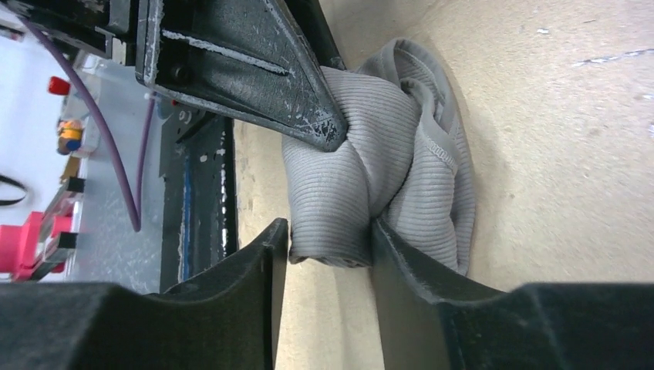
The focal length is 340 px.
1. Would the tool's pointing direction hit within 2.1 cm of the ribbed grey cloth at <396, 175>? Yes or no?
No.
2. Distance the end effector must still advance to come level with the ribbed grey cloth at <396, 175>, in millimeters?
6
